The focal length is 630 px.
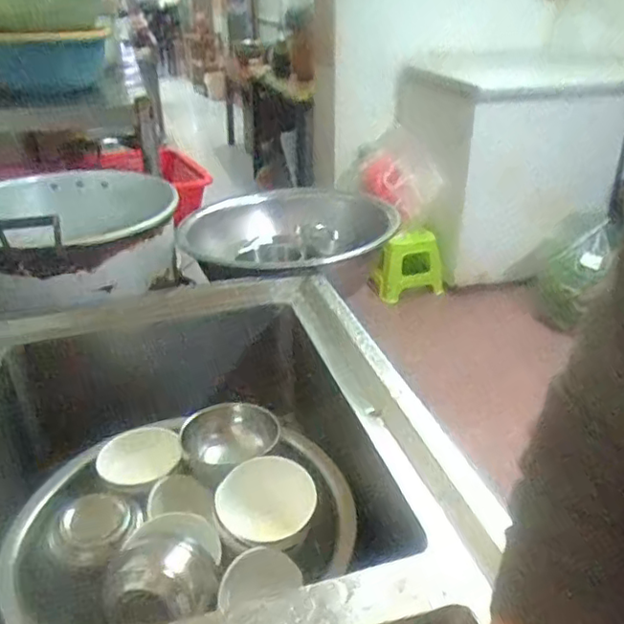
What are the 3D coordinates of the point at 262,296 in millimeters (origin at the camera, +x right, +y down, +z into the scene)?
(-79, -25, 1000)

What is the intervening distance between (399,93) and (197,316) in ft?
6.425

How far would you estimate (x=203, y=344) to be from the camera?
3.232 feet

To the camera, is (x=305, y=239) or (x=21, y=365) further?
(x=305, y=239)

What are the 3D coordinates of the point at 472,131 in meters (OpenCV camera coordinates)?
(0.654, -0.736, 2.556)

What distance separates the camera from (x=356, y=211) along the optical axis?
4.382 feet

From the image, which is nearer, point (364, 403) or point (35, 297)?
point (364, 403)

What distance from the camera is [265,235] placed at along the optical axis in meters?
1.354

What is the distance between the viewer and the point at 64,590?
65.6 cm

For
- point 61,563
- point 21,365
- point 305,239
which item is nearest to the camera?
point 61,563

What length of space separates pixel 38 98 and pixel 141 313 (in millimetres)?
1147

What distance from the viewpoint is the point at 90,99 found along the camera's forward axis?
5.341ft

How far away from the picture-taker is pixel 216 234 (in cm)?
129.0

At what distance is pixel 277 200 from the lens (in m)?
1.354

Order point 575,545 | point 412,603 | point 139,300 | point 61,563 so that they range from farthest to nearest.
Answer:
point 139,300, point 61,563, point 412,603, point 575,545

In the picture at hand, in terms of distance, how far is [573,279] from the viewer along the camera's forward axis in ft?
7.940

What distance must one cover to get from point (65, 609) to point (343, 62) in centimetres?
215.2

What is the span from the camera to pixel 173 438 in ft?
2.786

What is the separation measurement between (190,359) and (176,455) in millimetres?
177

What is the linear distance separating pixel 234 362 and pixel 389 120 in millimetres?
2008

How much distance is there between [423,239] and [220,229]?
1537mm

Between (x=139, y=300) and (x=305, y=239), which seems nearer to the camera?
(x=139, y=300)

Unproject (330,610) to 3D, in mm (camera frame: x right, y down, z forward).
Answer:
(15, 236, 496)
